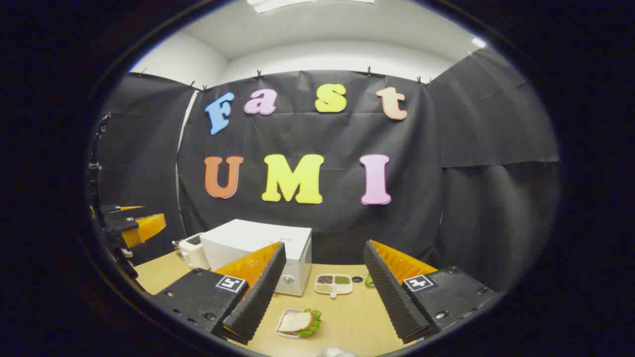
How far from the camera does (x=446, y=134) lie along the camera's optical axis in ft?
2.194

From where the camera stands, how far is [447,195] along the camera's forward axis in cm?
68.8

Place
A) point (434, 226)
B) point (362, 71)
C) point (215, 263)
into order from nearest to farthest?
1. point (215, 263)
2. point (434, 226)
3. point (362, 71)

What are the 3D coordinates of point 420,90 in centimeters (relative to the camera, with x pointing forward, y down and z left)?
(76.9, -73.7, -72.3)

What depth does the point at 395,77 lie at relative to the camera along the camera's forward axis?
0.820 metres

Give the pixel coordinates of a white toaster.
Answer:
(191,250)

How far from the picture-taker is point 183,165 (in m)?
0.949

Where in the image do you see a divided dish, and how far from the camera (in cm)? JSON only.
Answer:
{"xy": [333, 284], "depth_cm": 55.5}

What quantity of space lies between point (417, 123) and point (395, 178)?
1.408ft

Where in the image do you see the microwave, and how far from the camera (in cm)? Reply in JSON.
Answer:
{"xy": [248, 243], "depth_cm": 49.5}

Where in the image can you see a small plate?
(281, 329)

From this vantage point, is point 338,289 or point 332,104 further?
point 332,104

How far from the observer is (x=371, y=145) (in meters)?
0.854

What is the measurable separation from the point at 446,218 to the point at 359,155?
677 mm

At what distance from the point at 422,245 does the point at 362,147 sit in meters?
0.783

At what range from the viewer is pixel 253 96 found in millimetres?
900

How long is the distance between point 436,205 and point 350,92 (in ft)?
3.144

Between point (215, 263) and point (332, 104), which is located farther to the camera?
point (332, 104)

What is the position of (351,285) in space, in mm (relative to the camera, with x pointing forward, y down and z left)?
(531, 502, -140)

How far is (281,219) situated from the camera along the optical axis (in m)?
0.907

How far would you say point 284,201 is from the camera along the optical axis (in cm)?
90.7
